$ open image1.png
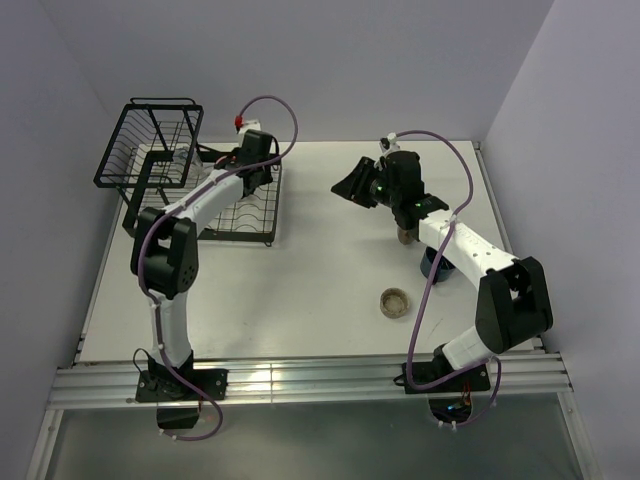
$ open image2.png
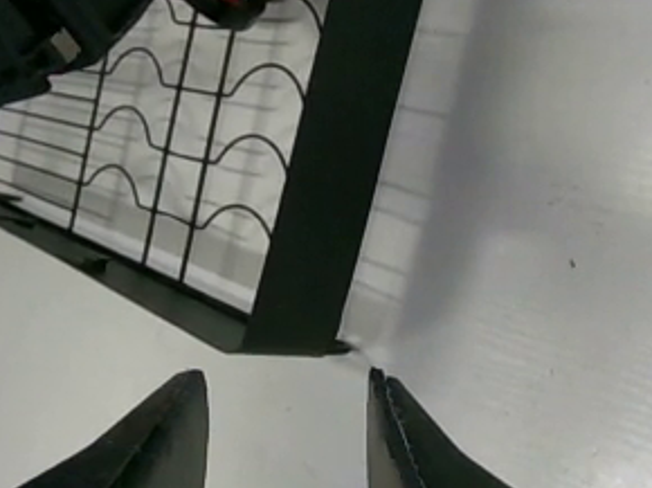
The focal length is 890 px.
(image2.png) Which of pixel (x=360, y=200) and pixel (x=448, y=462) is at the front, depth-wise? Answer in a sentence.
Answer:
For pixel (x=360, y=200) versus pixel (x=448, y=462), closer to the camera is pixel (x=448, y=462).
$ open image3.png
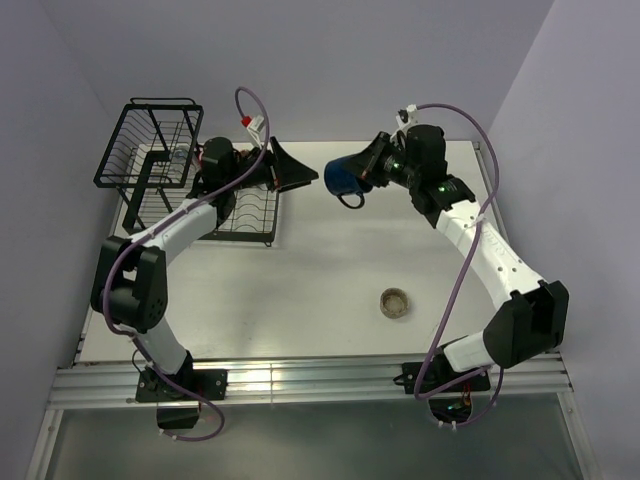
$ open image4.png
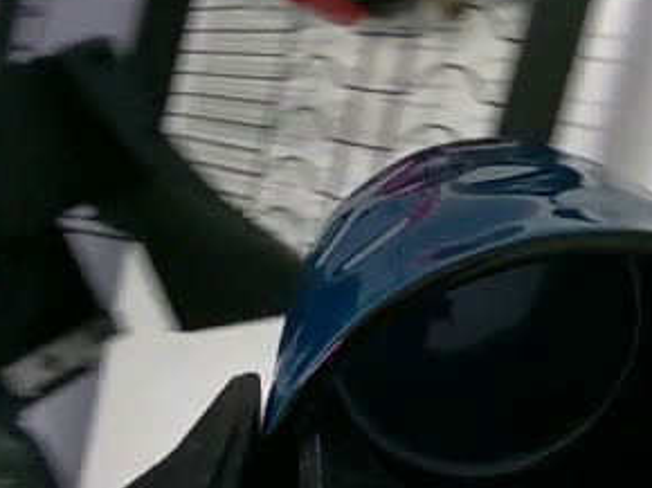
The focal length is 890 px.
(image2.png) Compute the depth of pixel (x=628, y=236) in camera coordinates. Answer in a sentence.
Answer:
The camera depth at pixel (x=628, y=236) is 0.323 metres.
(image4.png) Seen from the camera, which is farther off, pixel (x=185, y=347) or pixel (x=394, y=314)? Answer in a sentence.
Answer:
Of pixel (x=185, y=347) and pixel (x=394, y=314), the camera is farther from pixel (x=185, y=347).
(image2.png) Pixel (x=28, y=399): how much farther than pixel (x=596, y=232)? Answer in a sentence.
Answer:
The offset in depth of pixel (x=28, y=399) relative to pixel (x=596, y=232) is 0.299 metres.
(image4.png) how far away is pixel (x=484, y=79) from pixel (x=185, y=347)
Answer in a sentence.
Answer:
The Euclidean distance from pixel (x=185, y=347) to pixel (x=484, y=79) measures 0.340 metres.
